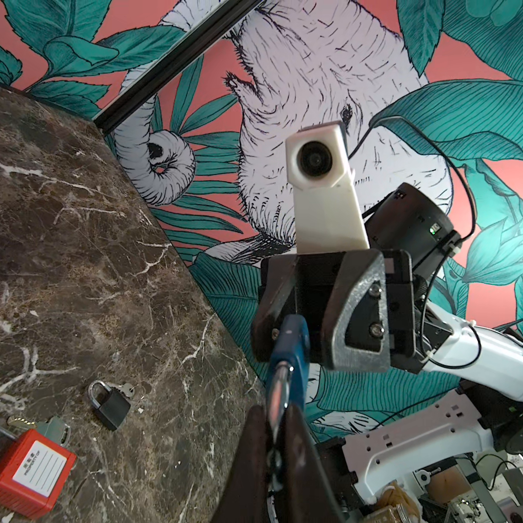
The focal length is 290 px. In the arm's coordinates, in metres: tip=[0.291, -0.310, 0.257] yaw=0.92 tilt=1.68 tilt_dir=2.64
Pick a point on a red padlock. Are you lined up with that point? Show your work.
Red padlock: pixel (27, 478)
Spot straight below the gripper: left of the picture
Error right in the picture ≈ 0.002 m
Error up in the picture ≈ 0.090 m
Picture right, in the arm's axes = (cos(yaw), sin(yaw)) = (cos(0.92), sin(0.92)) = (0.606, 0.796)
Picture up, in the arm's axes = (-sin(yaw), cos(yaw)) = (-0.796, 0.606)
Move = error right · picture right + error up · picture up = 0.002 · (0.606, 0.796) + 0.090 · (-0.796, 0.606) = (-0.070, 0.056) m
Target = tip + move = (0.291, -0.310) + (-0.070, 0.056) = (0.221, -0.254) m
Distance to move = √((-0.070)² + 0.056²) = 0.090 m
Lined up (within 0.02 m)? 0.090 ≥ 0.02, so no
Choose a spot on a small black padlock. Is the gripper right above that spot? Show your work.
Small black padlock: pixel (112, 411)
Spot straight below the gripper: left of the picture
Error right in the picture ≈ 0.032 m
Error up in the picture ≈ 0.181 m
Picture right, in the arm's axes = (cos(yaw), sin(yaw)) = (cos(0.92), sin(0.92)) = (0.606, 0.796)
Picture up, in the arm's axes = (-sin(yaw), cos(yaw)) = (-0.796, 0.606)
Move = error right · picture right + error up · picture up = 0.032 · (0.606, 0.796) + 0.181 · (-0.796, 0.606) = (-0.125, 0.135) m
Target = tip + move = (0.291, -0.310) + (-0.125, 0.135) = (0.166, -0.175) m
Distance to move = √((-0.125)² + 0.135²) = 0.184 m
Lined up (within 0.02 m)? 0.184 ≥ 0.02, so no
